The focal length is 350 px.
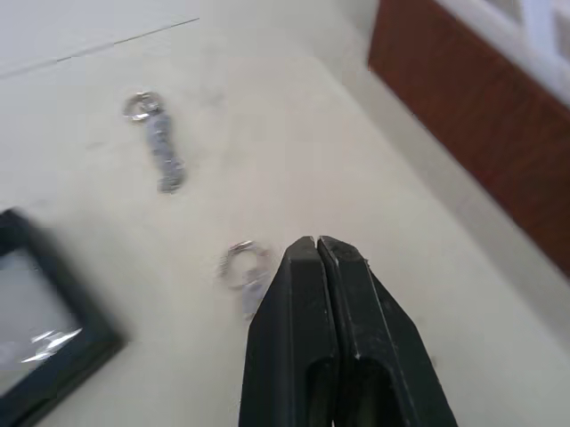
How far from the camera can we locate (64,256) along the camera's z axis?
146 mm

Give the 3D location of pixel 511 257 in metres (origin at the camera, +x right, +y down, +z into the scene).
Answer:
(0.093, 0.019, 0.144)

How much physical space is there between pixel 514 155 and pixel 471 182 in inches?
0.95

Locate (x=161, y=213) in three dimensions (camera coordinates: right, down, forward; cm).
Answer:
(-5.6, 0.1, 15.8)

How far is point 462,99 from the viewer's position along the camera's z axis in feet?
0.508

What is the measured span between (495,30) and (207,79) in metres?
0.144

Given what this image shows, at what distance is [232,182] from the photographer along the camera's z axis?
0.545 feet

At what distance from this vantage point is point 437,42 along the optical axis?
0.155 metres

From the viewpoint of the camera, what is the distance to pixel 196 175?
0.169 meters

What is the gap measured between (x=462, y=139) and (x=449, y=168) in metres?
0.015

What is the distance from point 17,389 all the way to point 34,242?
0.053 m

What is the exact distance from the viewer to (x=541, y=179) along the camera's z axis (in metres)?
0.136

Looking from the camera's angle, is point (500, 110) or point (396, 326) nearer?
point (396, 326)

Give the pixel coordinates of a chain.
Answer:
(242,267)

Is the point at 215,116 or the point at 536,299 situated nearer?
the point at 536,299

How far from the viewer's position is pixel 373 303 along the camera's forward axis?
67mm

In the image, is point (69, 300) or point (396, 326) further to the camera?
point (69, 300)

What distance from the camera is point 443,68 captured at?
6.23 inches
